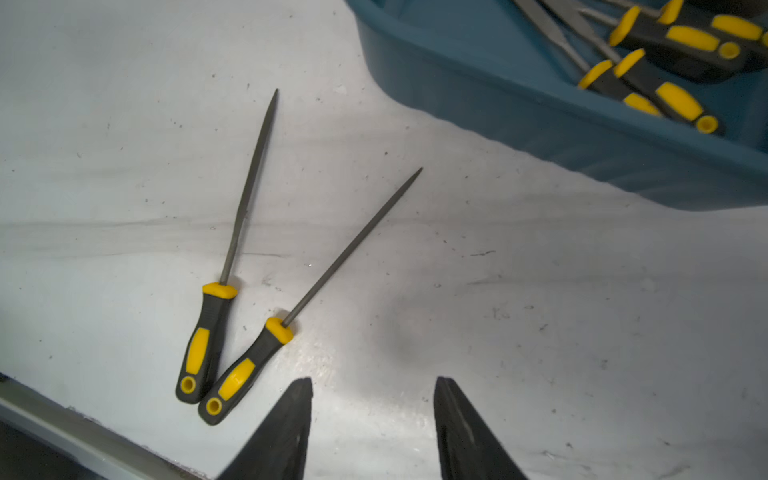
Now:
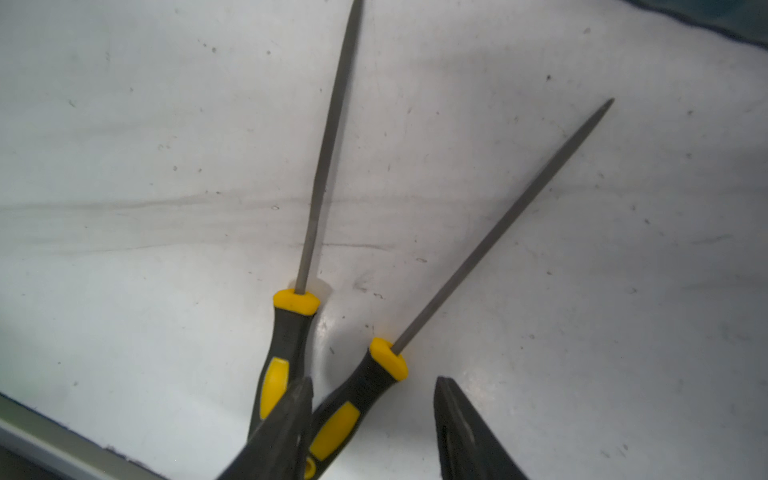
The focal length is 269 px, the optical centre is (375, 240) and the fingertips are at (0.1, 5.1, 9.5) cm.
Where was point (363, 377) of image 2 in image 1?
[261, 343]
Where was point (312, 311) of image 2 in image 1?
[230, 296]
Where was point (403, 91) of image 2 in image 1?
[299, 157]
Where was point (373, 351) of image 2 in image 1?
[269, 325]
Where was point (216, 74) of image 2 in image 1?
[180, 141]
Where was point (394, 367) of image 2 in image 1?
[280, 335]
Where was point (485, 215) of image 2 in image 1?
[347, 236]
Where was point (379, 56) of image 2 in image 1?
[285, 136]
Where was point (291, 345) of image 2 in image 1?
[212, 319]
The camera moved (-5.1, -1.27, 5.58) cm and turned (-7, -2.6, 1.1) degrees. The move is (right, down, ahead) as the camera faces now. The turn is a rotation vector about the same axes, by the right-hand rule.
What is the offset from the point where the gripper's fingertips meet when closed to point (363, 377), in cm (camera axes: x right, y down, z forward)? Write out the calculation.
Same point in image 1: (261, 343)
Lens distortion: small
Corrected for the turn = (261, 343) rotated by (7, 2.6, -1.1) degrees = (281, 307)
Disparity in x = 281 − 363 = -82 px
Pixels from centre = 281 − 375 = -94 px
Depth = (focal length × move right − pixels from centre × move ahead) ÷ disparity = (269 × (-5.1) − (-94) × 5.58) ÷ (-82) = (-1371.9 − (-524.52)) ÷ (-82) = -847.38 ÷ (-82) = 10.3 cm
Right of the camera ≈ -0.5 cm
Down from the camera ≈ 4.9 cm
From the fingertips = (right, down, depth) − fingertips = (-0.5, 4.9, 10.3) − (0.1, 5.1, 9.5) = (-0.6, -0.2, 0.8) cm
Between the fingers? maybe
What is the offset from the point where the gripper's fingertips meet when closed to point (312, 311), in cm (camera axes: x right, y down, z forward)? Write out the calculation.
Same point in image 1: (230, 296)
Lens distortion: small
Corrected for the turn = (230, 296) rotated by (7, 2.6, -1.1) degrees = (249, 264)
Disparity in x = 249 − 312 = -63 px
Pixels from centre = 249 − 375 = -126 px
Depth = (focal length × move right − pixels from centre × move ahead) ÷ disparity = (269 × (-5.1) − (-126) × 5.58) ÷ (-63) = (-1371.9 − (-703.08)) ÷ (-63) = -668.82 ÷ (-63) = 10.6 cm
Right of the camera ≈ -2.5 cm
Down from the camera ≈ 2.6 cm
From the fingertips = (right, down, depth) − fingertips = (-2.5, 2.6, 10.6) − (0.1, 5.1, 9.5) = (-2.6, -2.5, 1.1) cm
Between the fingers? no
